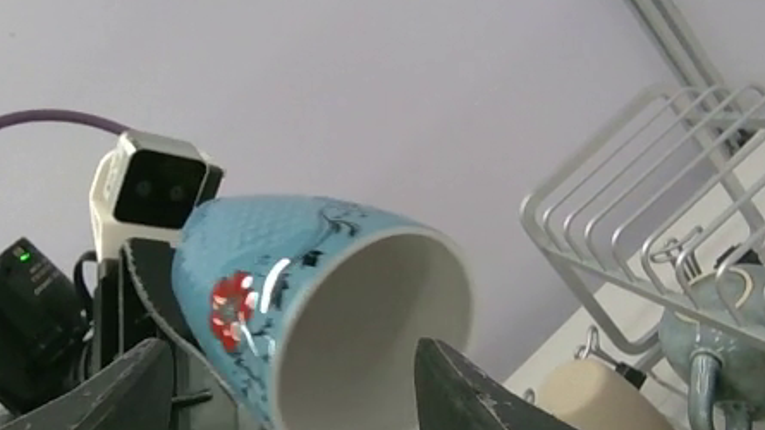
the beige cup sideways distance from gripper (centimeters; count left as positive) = -18.6
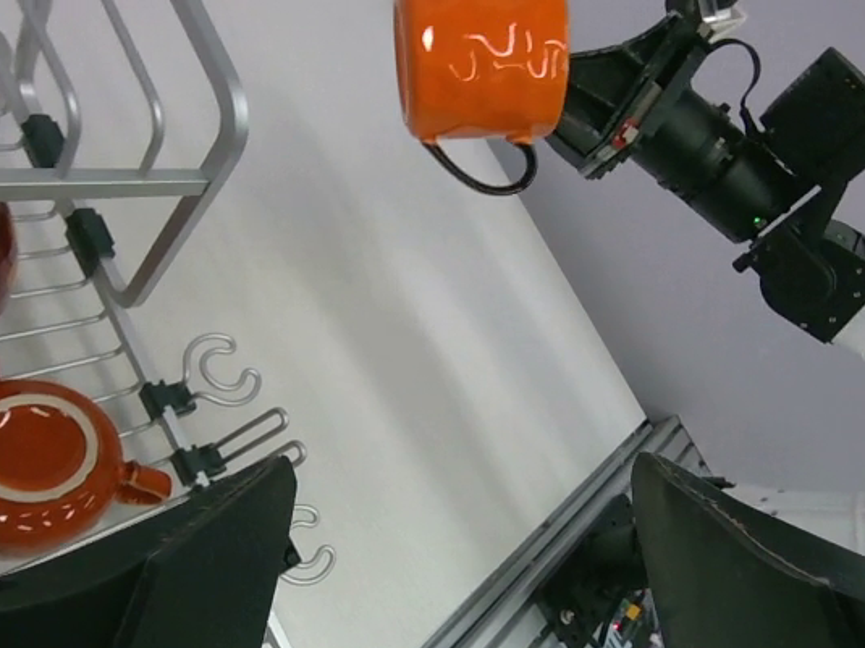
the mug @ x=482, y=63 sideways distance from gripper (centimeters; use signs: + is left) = -1.0
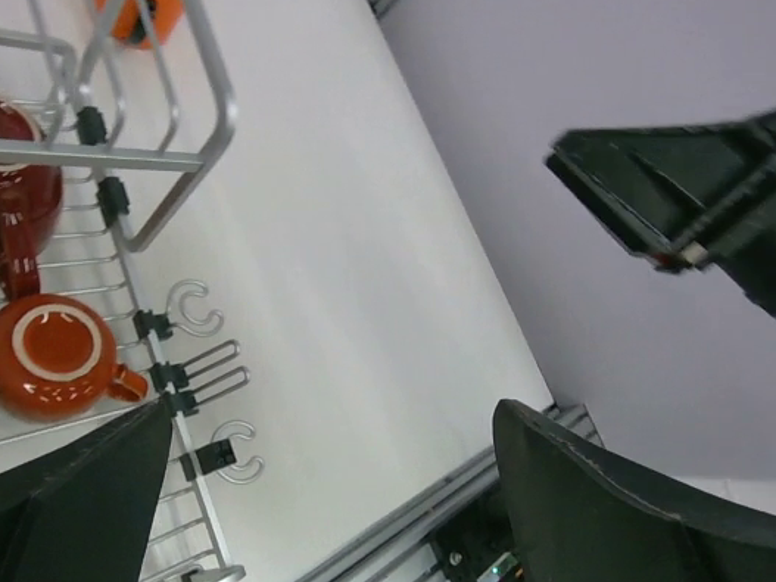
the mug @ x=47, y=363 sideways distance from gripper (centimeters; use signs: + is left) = 16.6
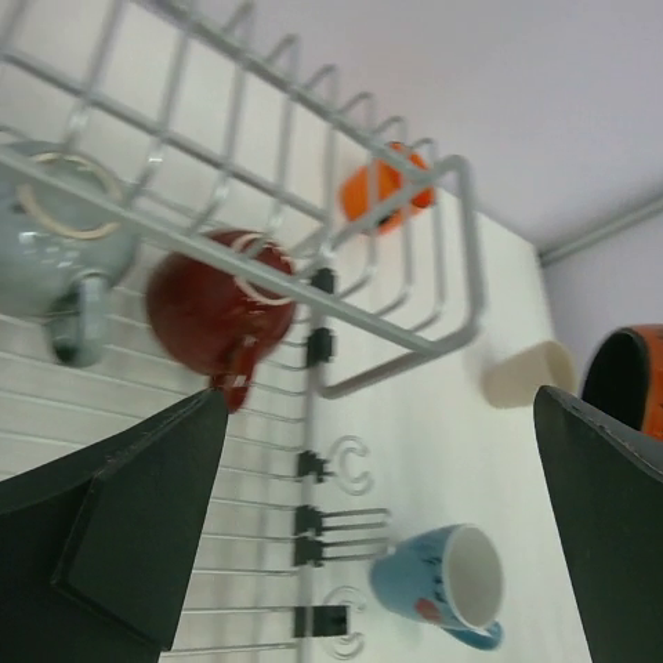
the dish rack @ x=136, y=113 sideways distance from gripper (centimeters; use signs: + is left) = 17.6
